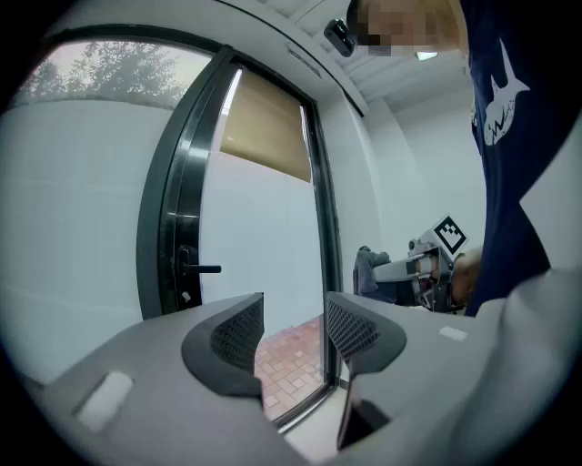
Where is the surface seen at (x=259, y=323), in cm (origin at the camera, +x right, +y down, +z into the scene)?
(-2.8, 8.0, 10.4)

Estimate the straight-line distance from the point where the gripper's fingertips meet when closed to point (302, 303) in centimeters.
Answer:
62.7

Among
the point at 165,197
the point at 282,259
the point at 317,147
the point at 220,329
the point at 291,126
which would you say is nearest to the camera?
the point at 220,329

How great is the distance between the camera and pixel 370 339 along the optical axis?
0.062m

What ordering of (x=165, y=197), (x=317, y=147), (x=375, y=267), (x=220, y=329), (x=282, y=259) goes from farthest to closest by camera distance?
(x=317, y=147), (x=282, y=259), (x=165, y=197), (x=375, y=267), (x=220, y=329)

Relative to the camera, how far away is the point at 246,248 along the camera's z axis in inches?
20.53

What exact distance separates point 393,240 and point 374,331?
100.9cm

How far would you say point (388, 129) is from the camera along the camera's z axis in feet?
3.100

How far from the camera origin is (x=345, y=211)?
2.710ft

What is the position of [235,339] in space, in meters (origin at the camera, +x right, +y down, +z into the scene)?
(-0.038, 0.073, 0.074)

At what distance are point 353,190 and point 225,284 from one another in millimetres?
840

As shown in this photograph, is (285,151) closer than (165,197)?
No

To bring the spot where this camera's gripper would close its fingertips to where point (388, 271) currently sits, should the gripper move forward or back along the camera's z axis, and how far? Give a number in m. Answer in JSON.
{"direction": "forward", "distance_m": 0.082}

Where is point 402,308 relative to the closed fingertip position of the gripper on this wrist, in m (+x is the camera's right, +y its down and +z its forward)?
(0.060, -0.005, -0.046)

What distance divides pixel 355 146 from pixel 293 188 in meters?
0.558

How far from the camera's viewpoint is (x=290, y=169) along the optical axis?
725mm

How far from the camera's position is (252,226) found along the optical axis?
54.9cm

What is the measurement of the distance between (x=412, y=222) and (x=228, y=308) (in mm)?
1125

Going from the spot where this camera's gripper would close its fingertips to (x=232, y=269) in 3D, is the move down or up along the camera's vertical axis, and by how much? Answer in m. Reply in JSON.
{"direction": "down", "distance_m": 0.090}

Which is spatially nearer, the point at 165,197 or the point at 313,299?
the point at 165,197

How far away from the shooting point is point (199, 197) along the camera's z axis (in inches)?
16.26

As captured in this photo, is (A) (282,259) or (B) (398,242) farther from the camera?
(B) (398,242)

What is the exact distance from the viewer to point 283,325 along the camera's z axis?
0.560 meters

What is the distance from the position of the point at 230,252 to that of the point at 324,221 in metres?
0.575

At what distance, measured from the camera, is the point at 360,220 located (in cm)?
75.6

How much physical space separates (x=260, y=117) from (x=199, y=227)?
2.211 feet

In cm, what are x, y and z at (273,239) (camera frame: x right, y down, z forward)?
(-8.5, 4.0, 60.2)
